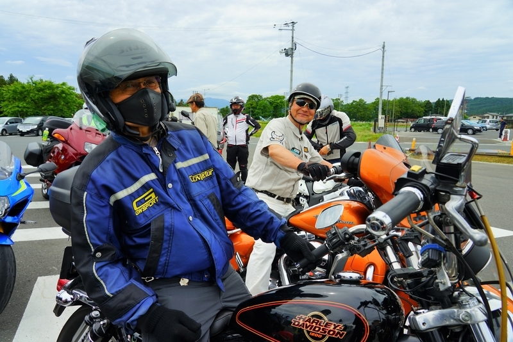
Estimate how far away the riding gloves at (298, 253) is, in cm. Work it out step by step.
Opposite edges: (283, 234), (315, 266)
True size: about 16.2 cm
Apparent size = sqrt((315 - 283)^2 + (266 - 234)^2) = 45 px
Focal length: about 340 px
Depth = focal length * true size / apparent size = 340 * 16.2 / 45 = 122.4 cm
